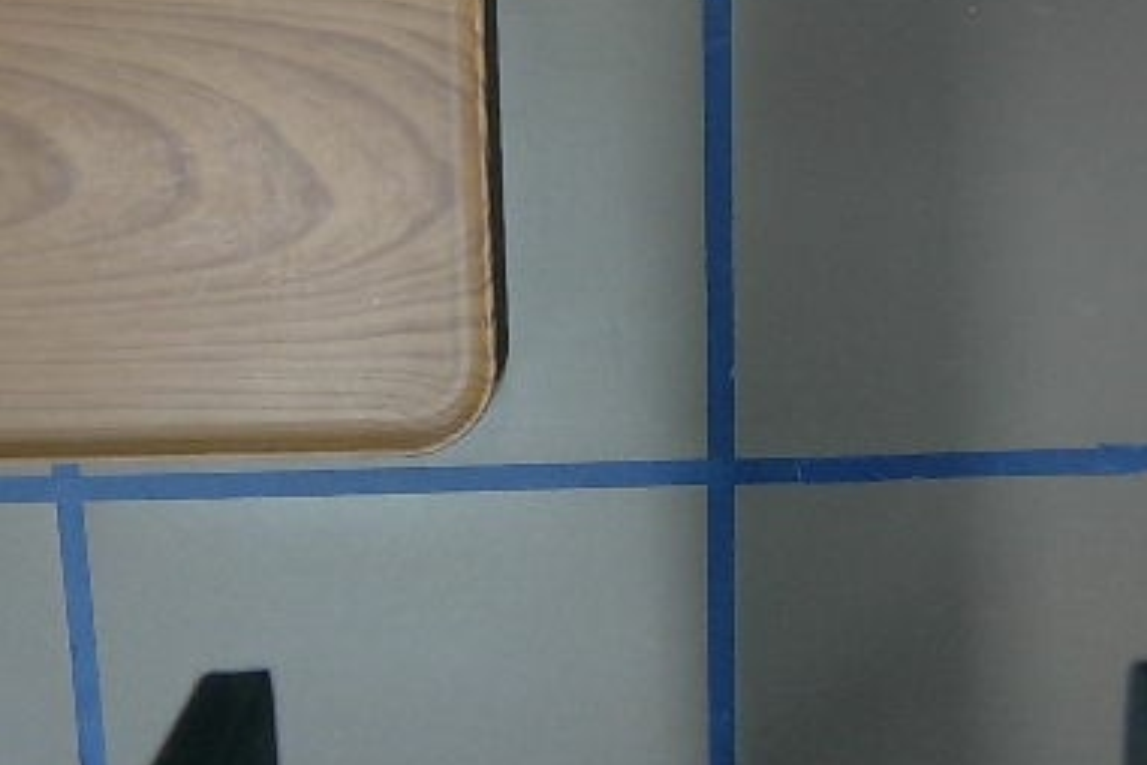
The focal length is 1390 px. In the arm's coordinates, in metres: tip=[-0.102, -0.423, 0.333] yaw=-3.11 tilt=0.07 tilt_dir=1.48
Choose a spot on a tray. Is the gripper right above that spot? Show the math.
Tray: at (43, 143)
Where the gripper would land: (626, 195)
Gap right in the picture: about -0.206 m
Gap up in the picture: about 0.022 m
Picture right, in the arm's axes = (cos(yaw), sin(yaw)) = (cos(-3.11), sin(-3.11)) = (-1.000, -0.032)
Picture up, in the arm's axes = (-sin(yaw), cos(yaw)) = (0.032, -1.000)
Move = gap right * picture right + gap up * picture up = -0.206 * (-1.000, -0.032) + 0.022 * (0.032, -1.000) = (0.207, -0.015) m
Target = tip + move = (-0.102, -0.423) + (0.207, -0.015) = (0.105, -0.438) m
Length of the move = sqrt(0.207^2 + (-0.015)^2) = 0.208 m
Lined up (within 0.02 m)? 0.208 >= 0.02, so no
